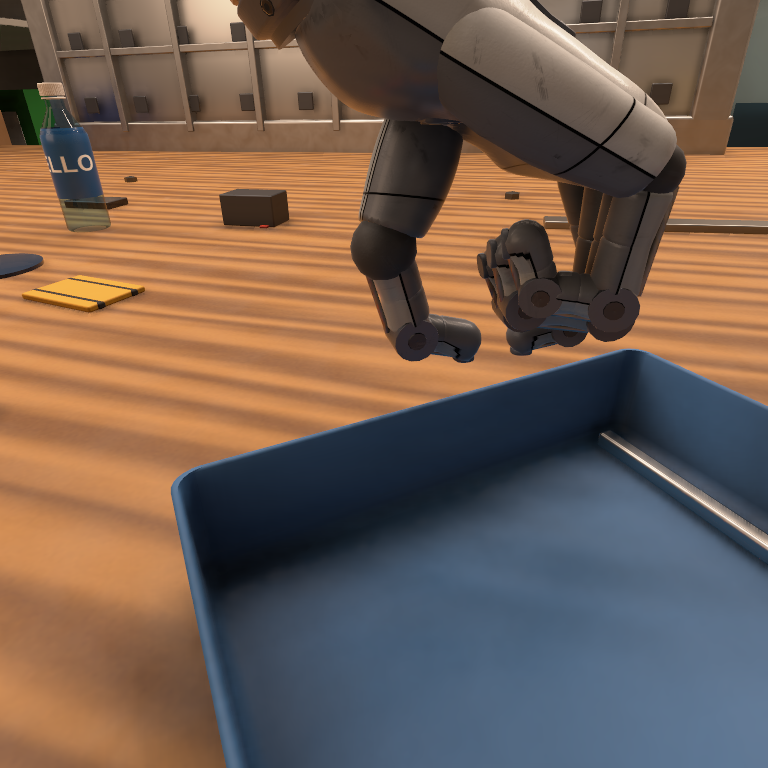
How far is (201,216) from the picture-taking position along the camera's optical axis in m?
0.816

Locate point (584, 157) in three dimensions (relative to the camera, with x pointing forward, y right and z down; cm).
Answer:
(12.8, 4.8, -5.4)

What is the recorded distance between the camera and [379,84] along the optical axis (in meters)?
0.125

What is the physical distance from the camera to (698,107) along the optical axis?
132.9cm

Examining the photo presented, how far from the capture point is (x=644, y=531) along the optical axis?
8.56 inches

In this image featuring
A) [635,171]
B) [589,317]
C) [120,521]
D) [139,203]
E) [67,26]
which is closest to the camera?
[635,171]

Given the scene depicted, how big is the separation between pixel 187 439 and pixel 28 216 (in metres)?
0.779

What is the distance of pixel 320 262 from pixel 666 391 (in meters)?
0.411

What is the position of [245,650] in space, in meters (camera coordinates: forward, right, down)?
(0.175, -0.045, 0.087)

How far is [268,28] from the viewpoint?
12.8 centimetres

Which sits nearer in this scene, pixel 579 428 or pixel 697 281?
pixel 579 428

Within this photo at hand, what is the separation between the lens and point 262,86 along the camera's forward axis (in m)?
1.613

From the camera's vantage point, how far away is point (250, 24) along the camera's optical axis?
0.428 ft

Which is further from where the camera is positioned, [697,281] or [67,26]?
[67,26]

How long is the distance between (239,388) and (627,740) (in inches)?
10.41

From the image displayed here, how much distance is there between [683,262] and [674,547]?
438mm

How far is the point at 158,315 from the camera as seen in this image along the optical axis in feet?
1.482

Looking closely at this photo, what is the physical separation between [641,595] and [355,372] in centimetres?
21.3

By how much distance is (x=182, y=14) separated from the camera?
5.197 feet

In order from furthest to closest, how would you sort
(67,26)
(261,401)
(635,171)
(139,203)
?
(67,26) → (139,203) → (261,401) → (635,171)

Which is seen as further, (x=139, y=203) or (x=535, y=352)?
(x=139, y=203)

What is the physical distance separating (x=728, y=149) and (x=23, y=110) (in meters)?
3.053

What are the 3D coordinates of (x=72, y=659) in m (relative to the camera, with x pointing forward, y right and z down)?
(0.177, -0.103, 0.091)
